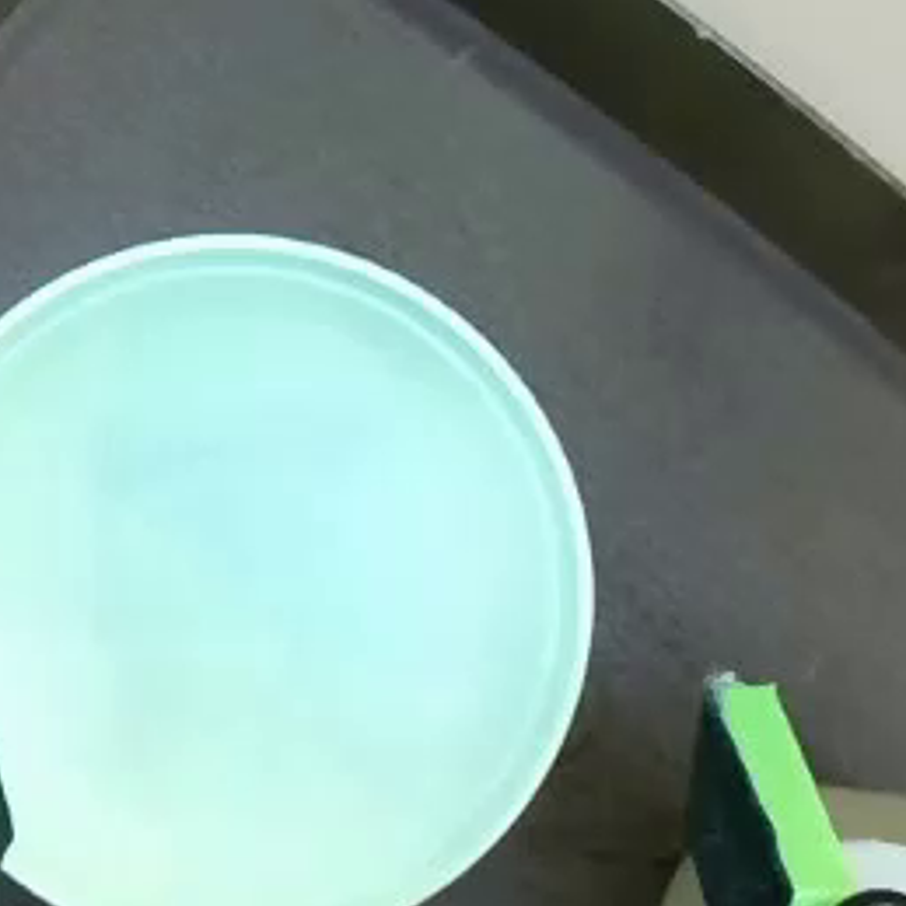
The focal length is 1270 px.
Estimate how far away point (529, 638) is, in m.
0.195
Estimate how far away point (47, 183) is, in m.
0.254
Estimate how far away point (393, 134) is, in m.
0.264
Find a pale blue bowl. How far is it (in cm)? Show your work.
Location: (236, 515)
Edge pixels: (26, 297), (450, 880)
Size in pixels = √((450 − 26)² + (880 − 297)²) = 721 px
Actual size ≈ 11.2 cm
Distance = focal length × actual size / size in pixels = 1270 × 11.2 / 721 = 19.7 cm
